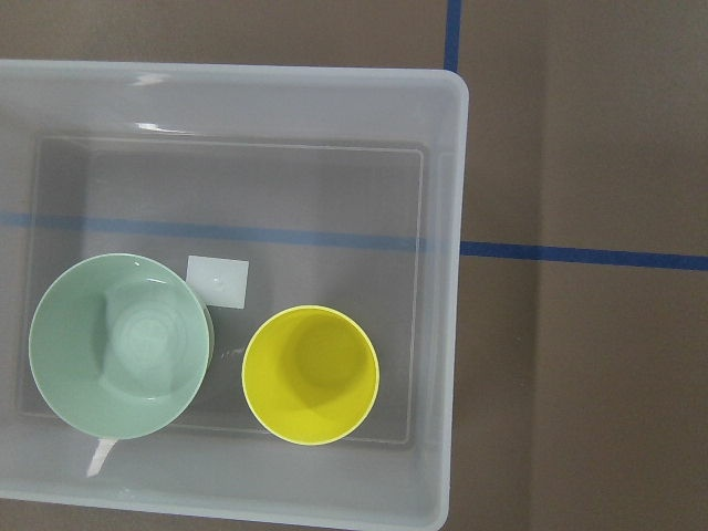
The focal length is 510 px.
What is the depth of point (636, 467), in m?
0.351
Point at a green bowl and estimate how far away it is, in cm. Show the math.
Pixel: (115, 344)
Edges: (44, 293), (192, 399)
Apparent span = √((192 − 44)² + (399 − 293)²) = 182 px
Actual span ≈ 12.1 cm
Depth = focal length × actual span ÷ apparent span = 510 × 12.1 ÷ 182 = 33.9 cm
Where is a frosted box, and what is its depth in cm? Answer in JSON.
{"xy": [455, 220], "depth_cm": 26.5}
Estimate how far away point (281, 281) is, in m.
0.371
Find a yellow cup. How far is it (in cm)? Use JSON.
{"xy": [310, 376], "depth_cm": 35.8}
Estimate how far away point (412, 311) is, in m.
0.364
